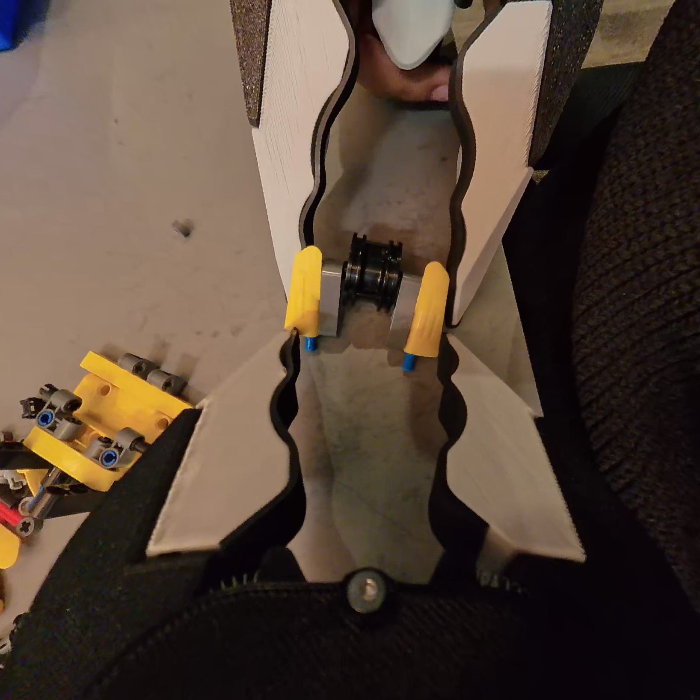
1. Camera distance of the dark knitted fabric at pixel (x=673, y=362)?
9.6 centimetres
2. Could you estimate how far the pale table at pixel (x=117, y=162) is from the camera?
21.0 centimetres
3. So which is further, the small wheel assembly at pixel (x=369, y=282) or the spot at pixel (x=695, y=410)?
The small wheel assembly at pixel (x=369, y=282)
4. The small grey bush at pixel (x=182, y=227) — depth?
18.5 centimetres
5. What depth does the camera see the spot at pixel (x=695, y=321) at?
8.9 centimetres
